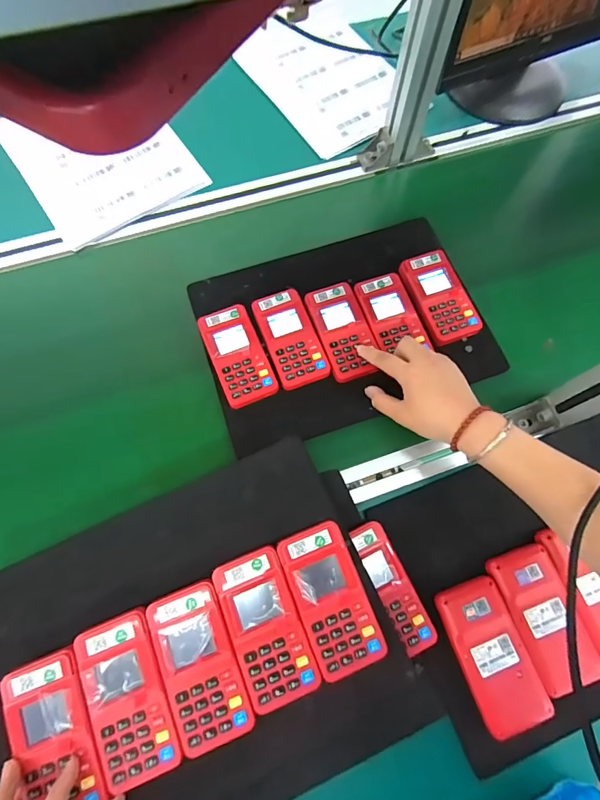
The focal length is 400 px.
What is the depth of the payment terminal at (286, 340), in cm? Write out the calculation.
Opposite edges: (273, 294), (309, 384)
Real size ≈ 12.0 cm
Size in the image = √((309 − 273)² + (384 − 294)²) = 97 px
Distance from the camera = focal length × real size ÷ size in the image = 400 × 12.0 ÷ 97 = 49.5 cm
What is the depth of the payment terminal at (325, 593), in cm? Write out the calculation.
Opposite edges: (301, 532), (358, 671)
Real size ≈ 13.8 cm
Size in the image = √((358 − 301)² + (671 − 532)²) = 150 px
Distance from the camera = focal length × real size ÷ size in the image = 400 × 13.8 ÷ 150 = 36.8 cm
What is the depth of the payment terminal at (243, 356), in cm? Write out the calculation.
Opposite edges: (219, 311), (256, 401)
Real size ≈ 12.0 cm
Size in the image = √((256 − 219)² + (401 − 311)²) = 97 px
Distance from the camera = focal length × real size ÷ size in the image = 400 × 12.0 ÷ 97 = 49.5 cm
